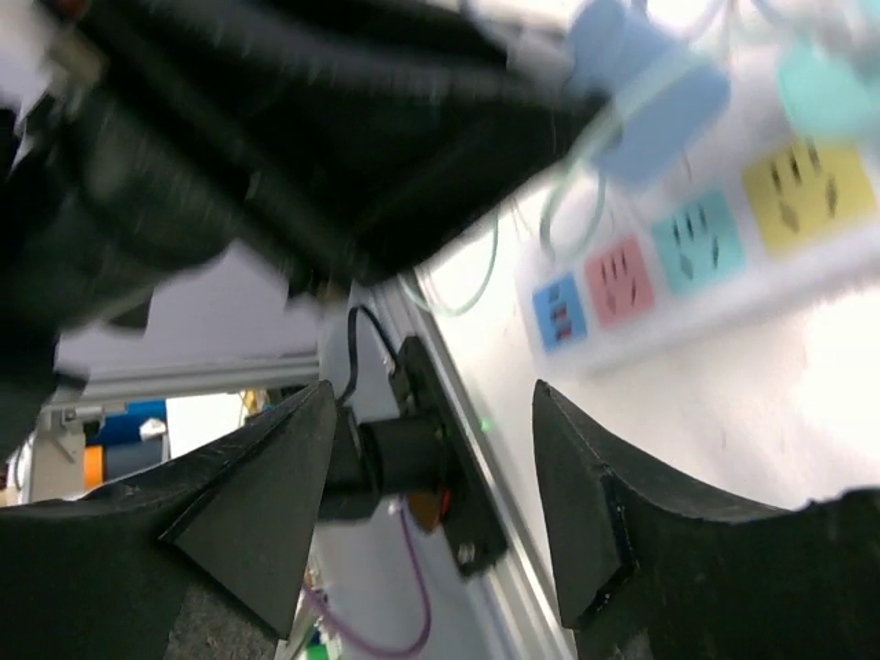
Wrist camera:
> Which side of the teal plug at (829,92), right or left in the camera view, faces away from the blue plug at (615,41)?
Right.
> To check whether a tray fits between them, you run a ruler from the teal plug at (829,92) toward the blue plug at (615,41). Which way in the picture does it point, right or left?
Left.
